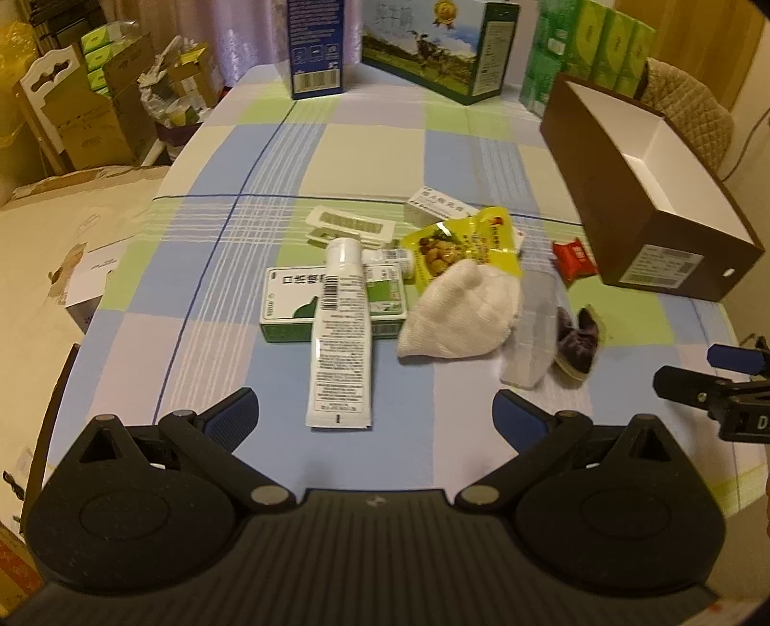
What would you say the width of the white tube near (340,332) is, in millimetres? 43 millimetres
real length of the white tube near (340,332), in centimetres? 14.1 centimetres
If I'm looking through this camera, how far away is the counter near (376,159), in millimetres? 438 millimetres
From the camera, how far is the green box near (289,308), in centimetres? 27.3 centimetres
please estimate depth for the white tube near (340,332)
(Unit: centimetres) 26.0 centimetres
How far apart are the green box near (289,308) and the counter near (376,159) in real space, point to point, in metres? 0.261 metres
